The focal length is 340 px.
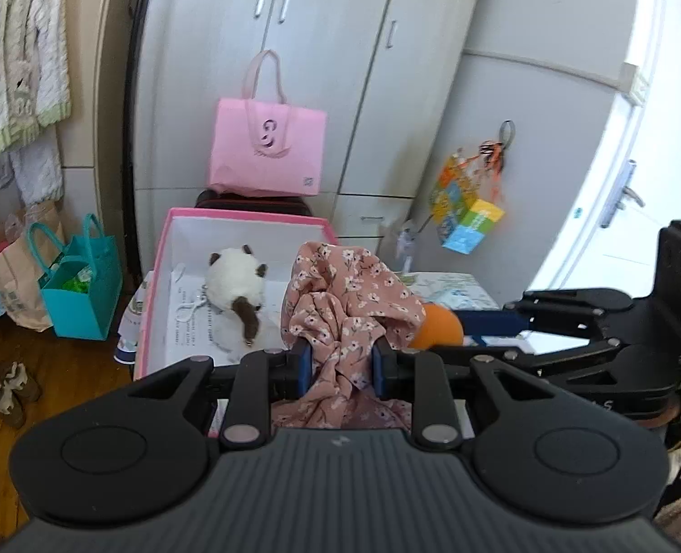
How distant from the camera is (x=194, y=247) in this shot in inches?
15.80

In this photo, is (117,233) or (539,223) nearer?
(539,223)

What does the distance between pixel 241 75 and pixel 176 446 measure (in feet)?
3.243

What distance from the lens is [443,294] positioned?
0.559 m

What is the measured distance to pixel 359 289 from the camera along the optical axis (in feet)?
0.498

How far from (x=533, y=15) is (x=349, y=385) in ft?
3.843

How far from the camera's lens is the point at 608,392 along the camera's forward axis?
0.104 m

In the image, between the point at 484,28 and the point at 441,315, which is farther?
the point at 484,28

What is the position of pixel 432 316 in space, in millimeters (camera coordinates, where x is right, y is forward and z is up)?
(53, 189, -23)

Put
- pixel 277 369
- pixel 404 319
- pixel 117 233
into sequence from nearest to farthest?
1. pixel 277 369
2. pixel 404 319
3. pixel 117 233

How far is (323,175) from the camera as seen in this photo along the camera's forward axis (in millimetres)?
1113

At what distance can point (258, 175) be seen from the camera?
872 millimetres

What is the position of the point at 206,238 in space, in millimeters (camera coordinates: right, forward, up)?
(-168, 400, 46)

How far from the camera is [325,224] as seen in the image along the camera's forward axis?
435mm

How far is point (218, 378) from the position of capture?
91mm

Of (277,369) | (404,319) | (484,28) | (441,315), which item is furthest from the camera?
(484,28)

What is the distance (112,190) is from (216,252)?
941 mm

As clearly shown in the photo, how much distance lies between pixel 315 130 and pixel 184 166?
0.410 m

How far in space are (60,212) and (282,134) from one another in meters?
0.859

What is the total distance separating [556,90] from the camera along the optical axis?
2.223ft

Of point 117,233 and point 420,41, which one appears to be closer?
point 420,41

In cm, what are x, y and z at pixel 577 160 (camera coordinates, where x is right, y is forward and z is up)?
(59.6, 65.4, 27.9)

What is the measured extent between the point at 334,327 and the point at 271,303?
12.46 inches
